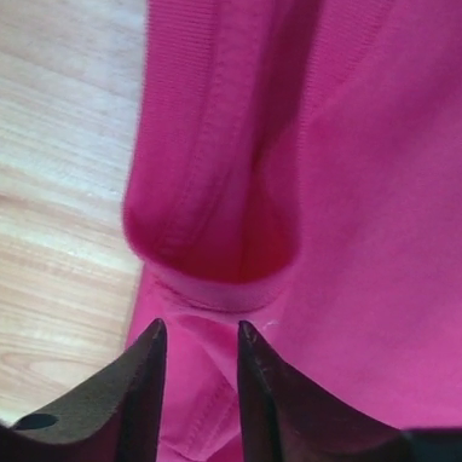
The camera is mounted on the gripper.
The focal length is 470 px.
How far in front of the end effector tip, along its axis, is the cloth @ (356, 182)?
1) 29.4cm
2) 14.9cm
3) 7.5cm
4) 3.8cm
4)
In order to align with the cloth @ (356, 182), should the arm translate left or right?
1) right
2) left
1)
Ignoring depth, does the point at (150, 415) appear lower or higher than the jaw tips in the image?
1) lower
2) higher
1)
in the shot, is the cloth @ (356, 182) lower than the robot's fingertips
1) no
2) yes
1)
